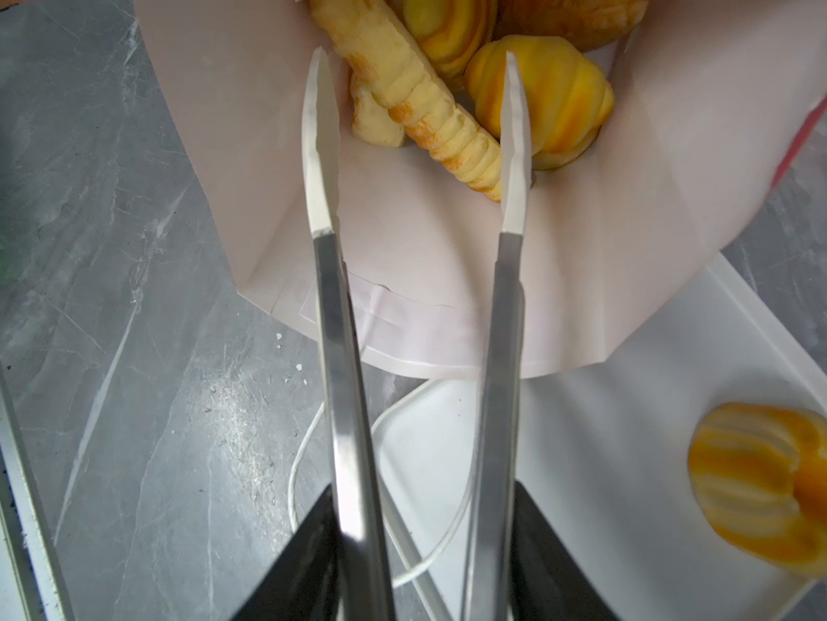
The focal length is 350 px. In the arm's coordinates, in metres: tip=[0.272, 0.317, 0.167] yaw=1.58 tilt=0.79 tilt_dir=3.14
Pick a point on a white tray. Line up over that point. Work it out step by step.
White tray: at (611, 417)
Where the gripper would land: (415, 454)
Error right in the image ≈ 0.137 m
Error up in the image ≈ 0.023 m
Image right, in the arm's axes = (cos(yaw), sin(yaw)) = (cos(1.58), sin(1.58)) = (-0.009, 1.000)
Image up, in the arm's axes = (-sin(yaw), cos(yaw)) = (-1.000, -0.009)
Move = error right × image right + error up × image up = 0.137 × (-0.009, 1.000) + 0.023 × (-1.000, -0.009) = (-0.024, 0.137) m
Goal = tip + move = (0.272, 0.317) + (-0.024, 0.137) = (0.248, 0.454) m
Distance to move = √((-0.024)² + 0.137²) = 0.139 m
Already lined up (within 0.02 m)? 0.139 ≥ 0.02, so no
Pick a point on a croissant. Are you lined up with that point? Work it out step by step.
Croissant: at (569, 91)
Where the gripper would land: (415, 454)
Error right in the image ≈ 0.075 m
Error up in the image ≈ 0.163 m
Image right, in the arm's axes = (cos(yaw), sin(yaw)) = (cos(1.58), sin(1.58)) = (-0.009, 1.000)
Image up, in the arm's axes = (-sin(yaw), cos(yaw)) = (-1.000, -0.009)
Move = error right × image right + error up × image up = 0.075 × (-0.009, 1.000) + 0.163 × (-1.000, -0.009) = (-0.164, 0.074) m
Goal = tip + move = (0.272, 0.317) + (-0.164, 0.074) = (0.108, 0.391) m
Distance to move = √((-0.164)² + 0.074²) = 0.180 m
Lined up (within 0.02 m)? 0.180 ≥ 0.02, so no
